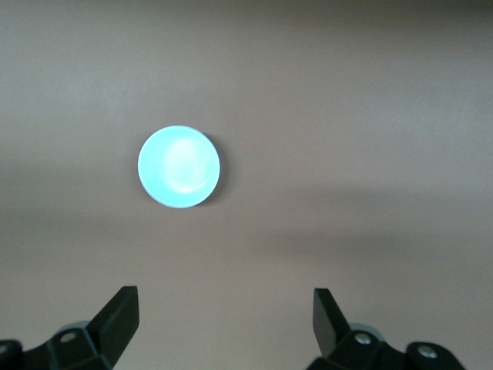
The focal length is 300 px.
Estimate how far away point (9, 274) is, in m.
0.515
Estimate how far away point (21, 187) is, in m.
0.489
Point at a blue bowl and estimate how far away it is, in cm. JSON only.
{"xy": [179, 166], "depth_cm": 47.5}
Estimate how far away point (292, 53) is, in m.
0.454
